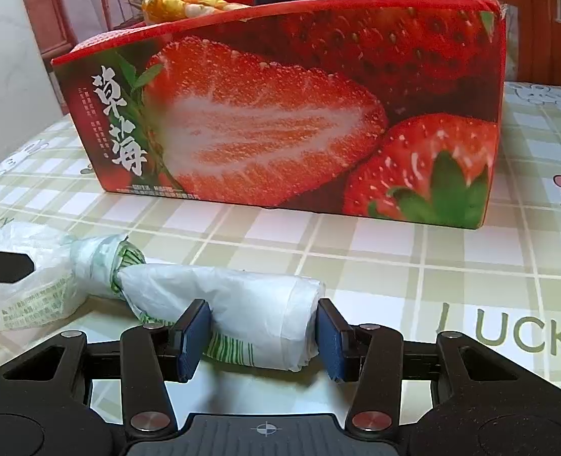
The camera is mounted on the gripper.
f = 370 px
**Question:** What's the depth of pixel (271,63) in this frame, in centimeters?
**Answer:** Approximately 18.9 centimeters

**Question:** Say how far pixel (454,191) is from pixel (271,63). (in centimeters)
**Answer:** Approximately 12.4 centimeters

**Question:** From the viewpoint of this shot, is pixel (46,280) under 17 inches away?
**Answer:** Yes

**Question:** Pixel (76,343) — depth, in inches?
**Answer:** Approximately 3.2 inches

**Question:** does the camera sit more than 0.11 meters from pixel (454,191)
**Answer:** Yes

